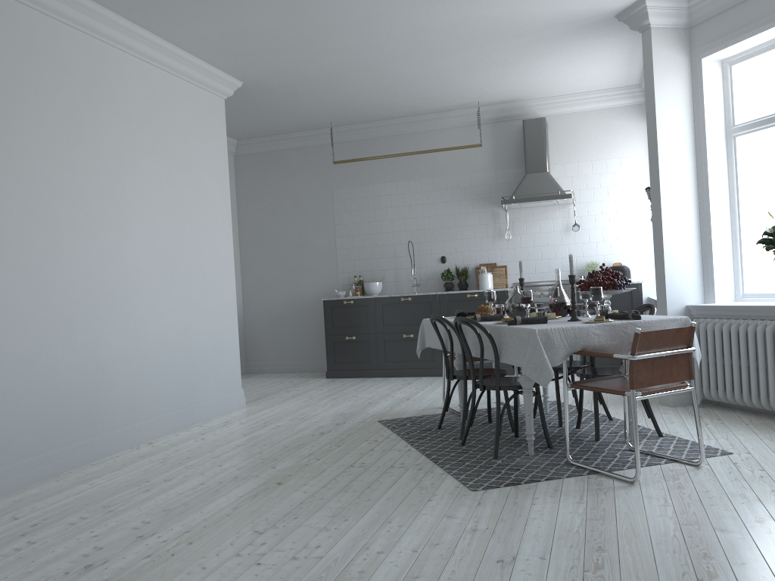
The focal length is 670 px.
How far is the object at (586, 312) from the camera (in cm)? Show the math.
Endpoints: (575, 311), (598, 311)
Real size ≈ 16.4 cm
Size in the image = 598 - 575 = 23 px
Depth = focal length · real size / size in the image = 670 · 16.4 / 23 = 477.7 cm
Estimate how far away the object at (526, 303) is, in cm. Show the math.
Endpoints: (526, 289), (527, 316)
Real size ≈ 18.3 cm
Size in the image = √((527 - 526)² + (316 - 289)²) = 27 px
Depth = focal length · real size / size in the image = 670 · 18.3 / 27 = 454.1 cm
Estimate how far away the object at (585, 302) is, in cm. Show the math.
Endpoints: (584, 291), (585, 317)
Real size ≈ 18.2 cm
Size in the image = √((585 - 584)² + (317 - 291)²) = 26 px
Depth = focal length · real size / size in the image = 670 · 18.2 / 26 = 469.0 cm
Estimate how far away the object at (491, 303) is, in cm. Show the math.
Endpoints: (490, 289), (491, 315)
Real size ≈ 19.0 cm
Size in the image = √((491 - 490)² + (315 - 289)²) = 26 px
Depth = focal length · real size / size in the image = 670 · 19.0 / 26 = 489.6 cm
